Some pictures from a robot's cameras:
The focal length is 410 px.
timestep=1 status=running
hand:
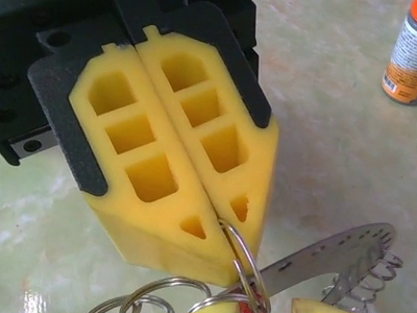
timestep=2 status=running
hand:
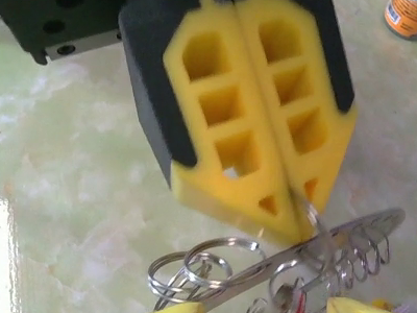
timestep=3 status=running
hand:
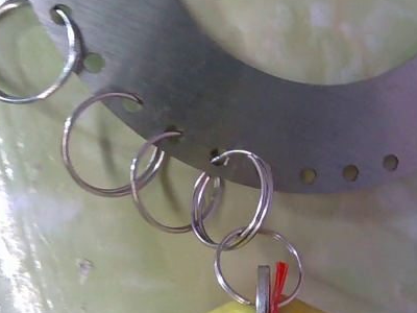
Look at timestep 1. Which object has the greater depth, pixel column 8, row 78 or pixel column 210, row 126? Pixel column 8, row 78.
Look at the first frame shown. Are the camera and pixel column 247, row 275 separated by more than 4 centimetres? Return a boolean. True
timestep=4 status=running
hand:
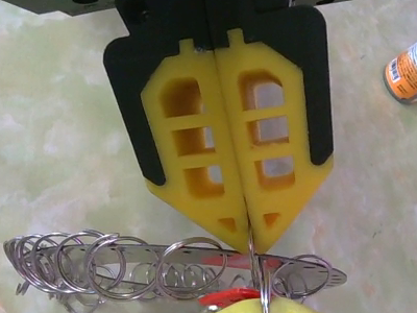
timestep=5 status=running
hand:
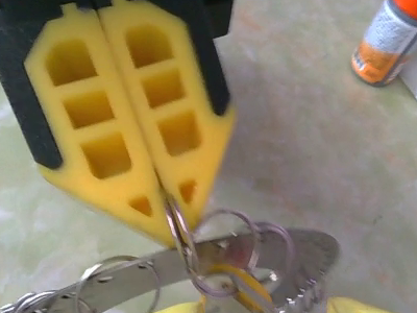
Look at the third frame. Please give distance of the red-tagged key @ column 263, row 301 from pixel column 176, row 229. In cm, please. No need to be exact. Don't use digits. Three centimetres.
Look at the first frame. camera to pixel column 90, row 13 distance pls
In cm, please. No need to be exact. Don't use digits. Twelve centimetres.
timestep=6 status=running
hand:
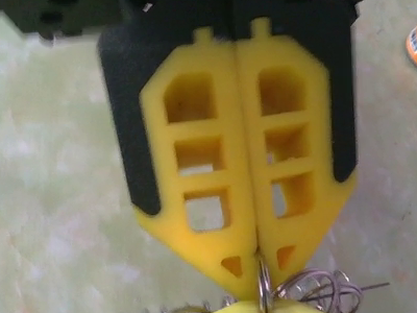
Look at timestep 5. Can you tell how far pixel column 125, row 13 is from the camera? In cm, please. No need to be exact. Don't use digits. Ten centimetres.
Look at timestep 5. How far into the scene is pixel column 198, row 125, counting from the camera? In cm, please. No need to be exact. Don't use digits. Eleven centimetres.
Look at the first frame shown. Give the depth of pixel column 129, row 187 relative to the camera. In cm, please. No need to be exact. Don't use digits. Ten centimetres.
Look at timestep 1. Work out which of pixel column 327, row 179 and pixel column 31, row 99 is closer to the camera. Pixel column 31, row 99.
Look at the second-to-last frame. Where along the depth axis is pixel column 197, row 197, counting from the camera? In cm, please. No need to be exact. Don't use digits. Eleven centimetres.
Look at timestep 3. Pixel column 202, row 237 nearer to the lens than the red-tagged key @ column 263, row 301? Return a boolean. False
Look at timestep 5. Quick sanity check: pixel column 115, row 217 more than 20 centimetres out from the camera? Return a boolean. False
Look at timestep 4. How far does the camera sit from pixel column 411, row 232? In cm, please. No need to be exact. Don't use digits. Thirty-five centimetres.
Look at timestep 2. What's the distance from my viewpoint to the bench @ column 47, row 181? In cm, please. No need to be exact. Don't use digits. Thirty centimetres.
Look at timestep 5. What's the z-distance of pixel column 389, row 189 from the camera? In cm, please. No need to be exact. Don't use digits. Thirty-five centimetres.
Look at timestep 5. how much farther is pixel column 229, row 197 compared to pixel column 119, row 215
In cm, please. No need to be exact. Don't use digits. Twenty-two centimetres.
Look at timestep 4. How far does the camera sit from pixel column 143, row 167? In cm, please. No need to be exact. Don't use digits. Eleven centimetres.
